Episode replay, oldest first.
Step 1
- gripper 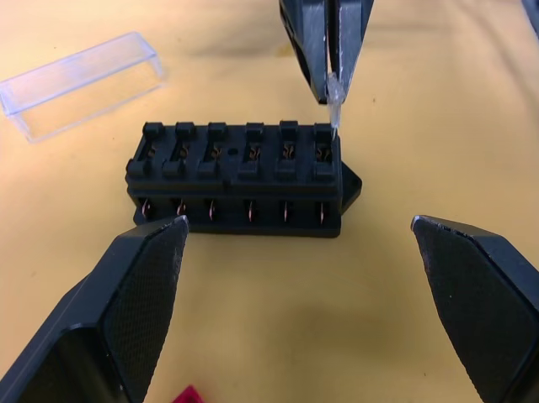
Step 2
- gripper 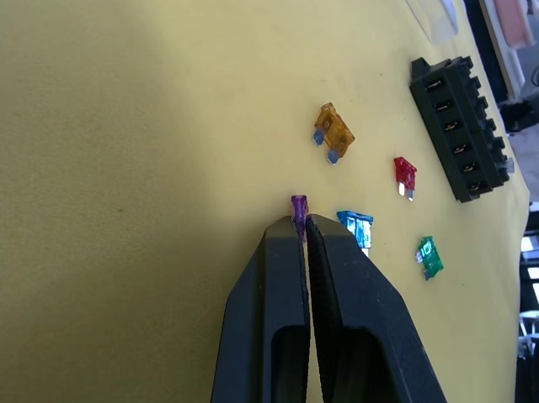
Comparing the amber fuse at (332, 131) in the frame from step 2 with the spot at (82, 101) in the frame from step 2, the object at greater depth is the amber fuse at (332, 131) in the frame from step 2.
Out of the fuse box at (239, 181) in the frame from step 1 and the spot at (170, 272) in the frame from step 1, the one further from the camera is the fuse box at (239, 181) in the frame from step 1.
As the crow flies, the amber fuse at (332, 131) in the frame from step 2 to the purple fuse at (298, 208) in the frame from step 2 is 1.6 inches.
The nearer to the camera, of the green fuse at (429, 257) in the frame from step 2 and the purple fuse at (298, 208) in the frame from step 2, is the purple fuse.
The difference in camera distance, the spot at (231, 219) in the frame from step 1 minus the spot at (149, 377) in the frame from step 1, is 2.8 inches.
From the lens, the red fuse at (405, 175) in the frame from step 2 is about 6.6 inches away.
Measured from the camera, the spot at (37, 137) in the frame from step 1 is 7.7 inches away.
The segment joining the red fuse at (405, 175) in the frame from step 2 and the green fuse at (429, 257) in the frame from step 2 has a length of 1.7 inches.
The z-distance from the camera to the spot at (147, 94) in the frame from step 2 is 3.1 inches.
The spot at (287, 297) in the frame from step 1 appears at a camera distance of 5.1 inches.
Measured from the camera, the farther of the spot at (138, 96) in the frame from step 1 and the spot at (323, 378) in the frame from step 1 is the spot at (138, 96) in the frame from step 1.
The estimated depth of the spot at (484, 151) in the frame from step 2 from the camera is 8.5 inches.
